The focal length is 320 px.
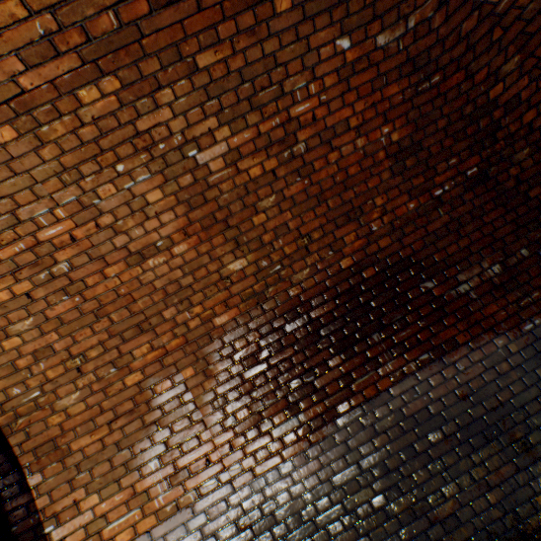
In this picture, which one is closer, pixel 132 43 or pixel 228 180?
pixel 132 43

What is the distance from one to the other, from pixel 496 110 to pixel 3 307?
15.1ft

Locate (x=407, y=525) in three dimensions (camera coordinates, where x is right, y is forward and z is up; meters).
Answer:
(1.08, 2.43, -2.03)

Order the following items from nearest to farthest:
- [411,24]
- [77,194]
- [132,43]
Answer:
[132,43] → [77,194] → [411,24]

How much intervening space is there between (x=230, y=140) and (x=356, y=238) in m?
1.43

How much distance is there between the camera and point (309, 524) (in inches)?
97.5

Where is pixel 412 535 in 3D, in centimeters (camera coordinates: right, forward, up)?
(111, 241, -209)

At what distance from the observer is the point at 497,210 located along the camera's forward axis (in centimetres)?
317

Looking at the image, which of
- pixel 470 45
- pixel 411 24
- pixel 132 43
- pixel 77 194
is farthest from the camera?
pixel 470 45

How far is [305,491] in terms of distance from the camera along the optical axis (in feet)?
8.38

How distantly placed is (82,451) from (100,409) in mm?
368

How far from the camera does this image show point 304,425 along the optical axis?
2.71 meters

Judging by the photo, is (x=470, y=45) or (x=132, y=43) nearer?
(x=132, y=43)

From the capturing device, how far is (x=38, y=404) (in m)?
2.60

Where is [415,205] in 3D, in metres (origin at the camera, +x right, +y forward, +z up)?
(1.39, 3.09, 0.61)

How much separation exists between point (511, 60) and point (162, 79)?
296cm

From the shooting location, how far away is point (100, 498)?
255 centimetres

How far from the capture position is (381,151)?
9.59ft

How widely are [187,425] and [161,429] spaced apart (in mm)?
227

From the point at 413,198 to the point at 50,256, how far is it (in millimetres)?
3169

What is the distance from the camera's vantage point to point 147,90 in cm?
207

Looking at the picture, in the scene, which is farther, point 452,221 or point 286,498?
point 452,221

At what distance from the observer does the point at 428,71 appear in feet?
9.12
